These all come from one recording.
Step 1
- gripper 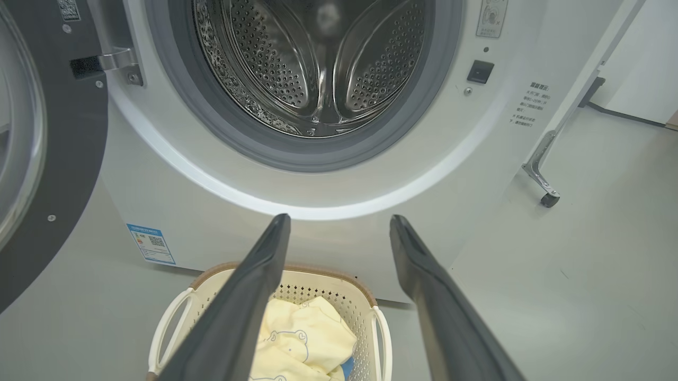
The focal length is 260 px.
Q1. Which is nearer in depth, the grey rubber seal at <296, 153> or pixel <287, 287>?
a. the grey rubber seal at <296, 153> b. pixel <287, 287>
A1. a

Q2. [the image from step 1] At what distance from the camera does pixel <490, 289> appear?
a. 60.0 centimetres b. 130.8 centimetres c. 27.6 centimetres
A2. a

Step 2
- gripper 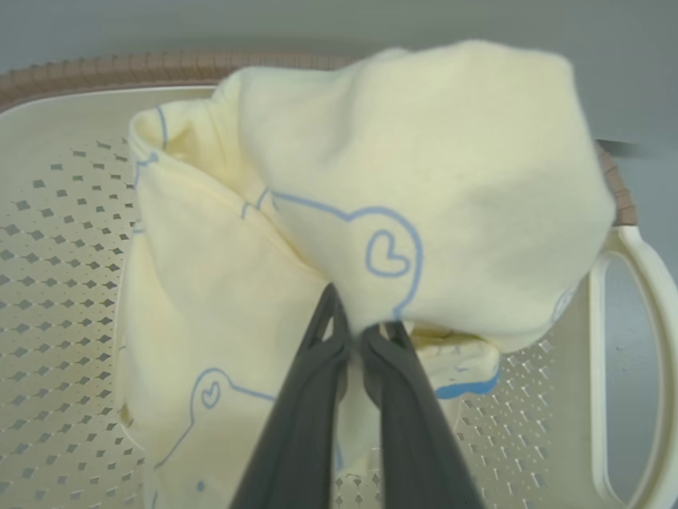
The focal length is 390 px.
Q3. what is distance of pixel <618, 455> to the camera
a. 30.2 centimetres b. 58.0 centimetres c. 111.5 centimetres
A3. a

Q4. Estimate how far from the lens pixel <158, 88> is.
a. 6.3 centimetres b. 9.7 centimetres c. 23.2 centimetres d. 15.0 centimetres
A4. d

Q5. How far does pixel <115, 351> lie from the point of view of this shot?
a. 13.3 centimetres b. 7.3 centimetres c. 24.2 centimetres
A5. c

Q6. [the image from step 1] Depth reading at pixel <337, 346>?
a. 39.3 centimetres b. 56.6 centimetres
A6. a

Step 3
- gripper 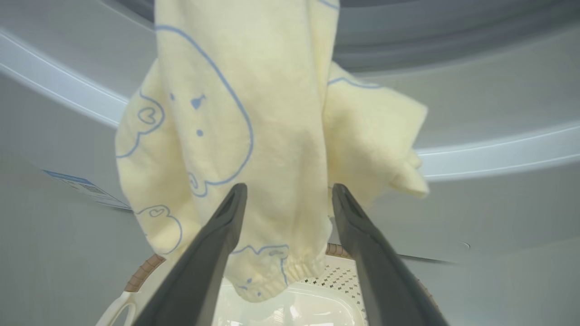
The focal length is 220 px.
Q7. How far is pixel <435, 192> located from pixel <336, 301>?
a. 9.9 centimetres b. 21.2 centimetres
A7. b

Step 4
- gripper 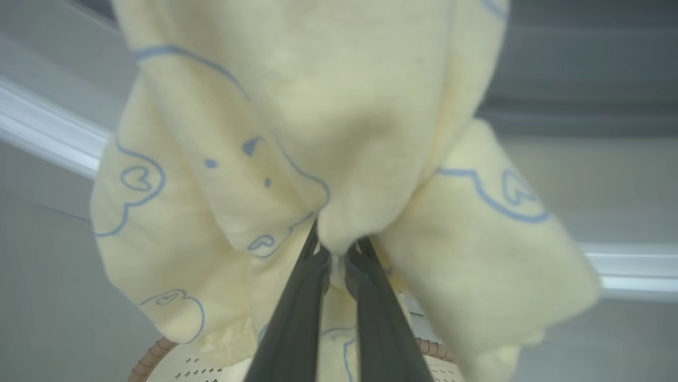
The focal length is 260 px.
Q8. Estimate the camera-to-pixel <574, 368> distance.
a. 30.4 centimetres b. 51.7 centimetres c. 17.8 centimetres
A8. a

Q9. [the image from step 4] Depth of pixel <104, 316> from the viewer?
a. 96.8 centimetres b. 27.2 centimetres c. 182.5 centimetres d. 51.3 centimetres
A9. b

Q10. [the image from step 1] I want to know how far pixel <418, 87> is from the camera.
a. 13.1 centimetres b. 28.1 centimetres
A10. b

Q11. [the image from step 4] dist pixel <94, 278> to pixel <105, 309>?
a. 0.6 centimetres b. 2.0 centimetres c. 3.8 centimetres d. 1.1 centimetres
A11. c

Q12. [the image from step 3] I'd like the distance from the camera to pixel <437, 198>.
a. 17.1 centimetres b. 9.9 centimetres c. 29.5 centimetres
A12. a

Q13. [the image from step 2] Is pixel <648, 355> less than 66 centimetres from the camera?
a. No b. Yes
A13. b

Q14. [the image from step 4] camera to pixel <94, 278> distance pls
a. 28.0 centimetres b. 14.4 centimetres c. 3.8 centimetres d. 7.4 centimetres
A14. a

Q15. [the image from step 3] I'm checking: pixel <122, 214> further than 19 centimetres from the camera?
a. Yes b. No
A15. a

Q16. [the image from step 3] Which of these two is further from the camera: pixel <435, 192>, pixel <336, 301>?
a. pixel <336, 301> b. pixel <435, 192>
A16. a

